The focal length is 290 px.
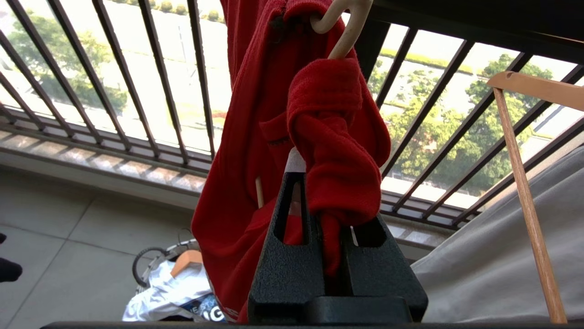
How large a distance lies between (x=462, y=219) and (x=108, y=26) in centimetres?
133.2

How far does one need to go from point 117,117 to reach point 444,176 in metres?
1.192

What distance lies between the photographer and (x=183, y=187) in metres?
1.132

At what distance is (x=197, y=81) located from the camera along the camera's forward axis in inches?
34.65

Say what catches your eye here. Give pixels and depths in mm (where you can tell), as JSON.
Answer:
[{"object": "white printed shirt", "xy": [168, 293], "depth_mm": 902}, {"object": "garment", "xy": [338, 136]}, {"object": "pale cloth", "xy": [501, 255], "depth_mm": 536}]

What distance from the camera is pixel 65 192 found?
1.321 m

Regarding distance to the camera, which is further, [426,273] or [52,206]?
[52,206]

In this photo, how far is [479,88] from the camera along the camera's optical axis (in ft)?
2.418

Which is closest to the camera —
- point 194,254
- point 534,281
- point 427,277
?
point 534,281

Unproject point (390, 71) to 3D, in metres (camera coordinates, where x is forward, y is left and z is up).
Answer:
(0.731, -0.237, 0.232)

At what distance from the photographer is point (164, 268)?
3.112 feet

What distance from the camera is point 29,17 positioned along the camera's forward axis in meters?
0.813

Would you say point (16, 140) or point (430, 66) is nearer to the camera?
point (430, 66)

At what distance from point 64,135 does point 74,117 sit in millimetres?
109

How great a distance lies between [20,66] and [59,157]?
1.178 ft

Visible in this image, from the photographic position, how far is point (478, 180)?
100.4 cm

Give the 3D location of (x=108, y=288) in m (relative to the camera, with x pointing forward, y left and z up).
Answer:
(1.155, 0.736, -0.487)

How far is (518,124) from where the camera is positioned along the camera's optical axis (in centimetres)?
78.9
